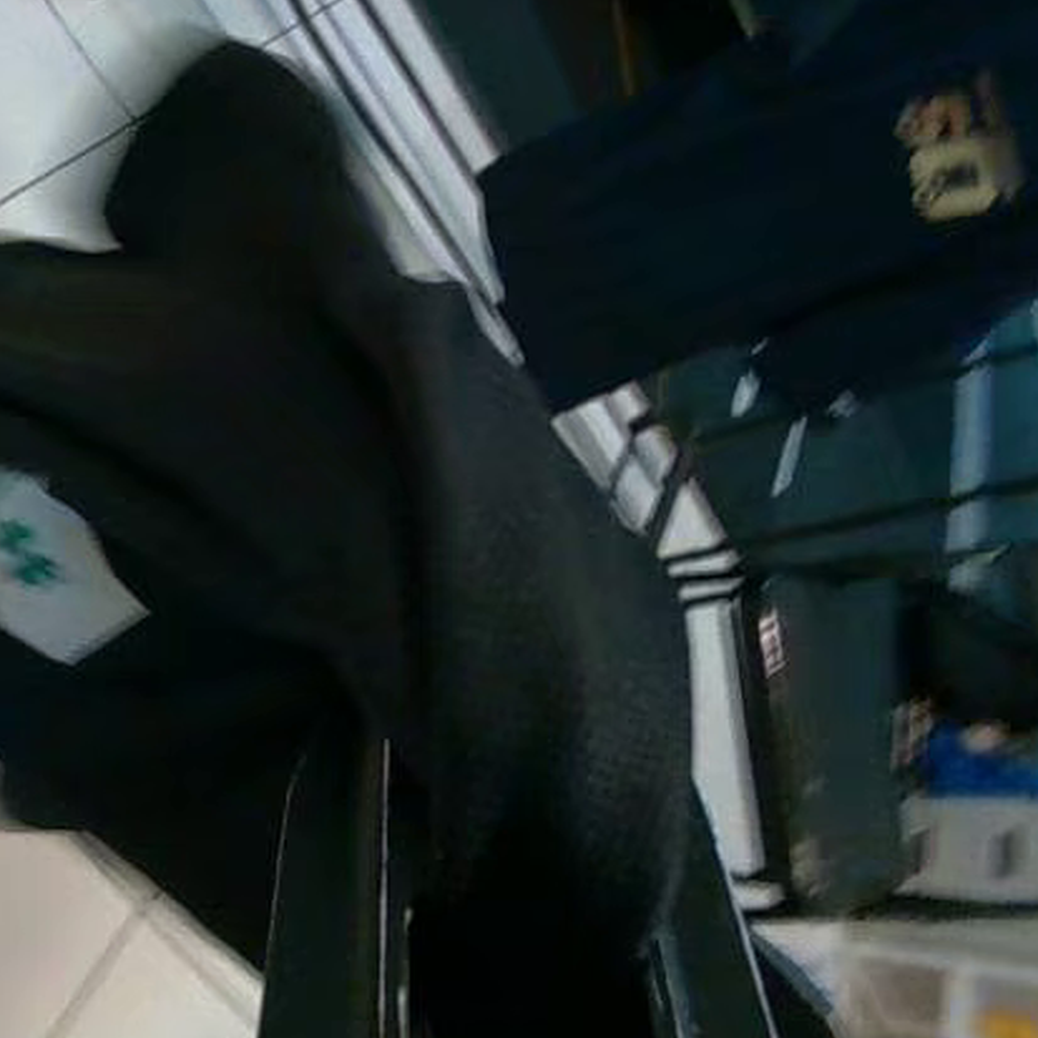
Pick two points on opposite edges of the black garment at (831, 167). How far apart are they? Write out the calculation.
Physical size ≈ 36.5 cm
Endpoints: (743, 46), (960, 342)
Size in pixels = √((960 − 743)² + (342 − 46)²) = 367 px
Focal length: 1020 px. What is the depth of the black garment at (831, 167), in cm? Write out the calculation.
Depth = focal length × physical size ÷ size in pixels = 1020 × 36.5 ÷ 367 = 101.4 cm
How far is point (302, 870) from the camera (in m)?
0.067
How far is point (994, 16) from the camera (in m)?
0.918
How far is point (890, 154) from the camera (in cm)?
95.8
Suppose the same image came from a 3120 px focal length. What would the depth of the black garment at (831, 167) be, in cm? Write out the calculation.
Depth = focal length × physical size ÷ size in pixels = 3120 × 36.5 ÷ 367 = 310.3 cm
